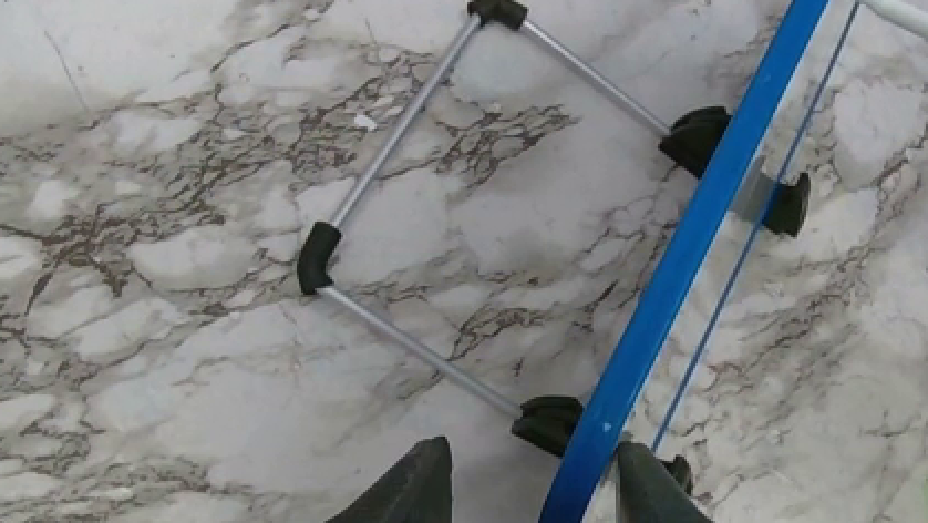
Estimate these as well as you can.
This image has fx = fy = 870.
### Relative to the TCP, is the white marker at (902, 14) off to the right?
yes

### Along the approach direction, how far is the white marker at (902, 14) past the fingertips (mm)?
approximately 212 mm

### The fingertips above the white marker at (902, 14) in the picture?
no

